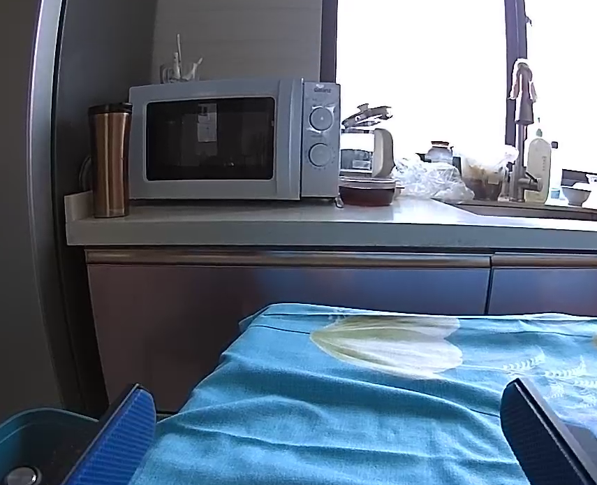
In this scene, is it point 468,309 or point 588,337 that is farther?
point 468,309

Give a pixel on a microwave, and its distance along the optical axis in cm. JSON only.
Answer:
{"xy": [232, 141], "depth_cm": 84.7}

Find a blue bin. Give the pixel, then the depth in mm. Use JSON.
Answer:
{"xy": [8, 442], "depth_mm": 322}

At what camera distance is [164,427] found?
27.6 centimetres

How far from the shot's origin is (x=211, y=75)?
117.2 centimetres

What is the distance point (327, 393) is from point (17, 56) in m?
0.668

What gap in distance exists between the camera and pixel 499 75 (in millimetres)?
1308

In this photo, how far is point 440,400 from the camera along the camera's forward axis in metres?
0.308

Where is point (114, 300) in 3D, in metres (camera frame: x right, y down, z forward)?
(-0.327, 0.100, 0.710)

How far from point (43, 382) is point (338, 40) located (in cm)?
124.8

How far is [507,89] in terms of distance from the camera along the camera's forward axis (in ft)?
4.292

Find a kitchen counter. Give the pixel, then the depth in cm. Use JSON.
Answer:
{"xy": [392, 221], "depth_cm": 70.7}

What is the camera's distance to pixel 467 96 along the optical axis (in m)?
1.322

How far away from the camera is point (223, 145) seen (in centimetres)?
85.2

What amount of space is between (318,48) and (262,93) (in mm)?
479

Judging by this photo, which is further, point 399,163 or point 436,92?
point 436,92

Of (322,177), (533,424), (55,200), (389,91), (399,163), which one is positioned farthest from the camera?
(389,91)

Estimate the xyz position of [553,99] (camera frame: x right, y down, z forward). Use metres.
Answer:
(0.935, -0.547, 1.336)

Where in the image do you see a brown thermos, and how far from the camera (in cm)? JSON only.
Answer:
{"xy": [111, 158], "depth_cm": 70.6}

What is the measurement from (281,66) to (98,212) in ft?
2.360

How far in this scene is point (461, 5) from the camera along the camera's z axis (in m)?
1.260
